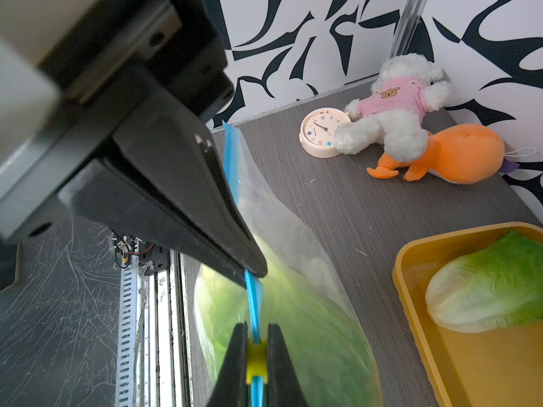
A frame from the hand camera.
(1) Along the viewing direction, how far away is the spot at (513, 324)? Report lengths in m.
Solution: ~0.325 meters
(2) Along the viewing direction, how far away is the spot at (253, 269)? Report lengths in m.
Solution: ~0.104 meters
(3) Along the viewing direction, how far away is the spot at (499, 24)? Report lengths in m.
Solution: ~0.448 meters
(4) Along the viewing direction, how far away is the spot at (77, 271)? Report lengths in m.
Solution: ~0.525 meters
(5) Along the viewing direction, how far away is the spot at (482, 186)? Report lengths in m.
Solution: ~0.490 meters
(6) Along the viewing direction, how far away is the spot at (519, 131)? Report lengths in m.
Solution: ~0.458 meters
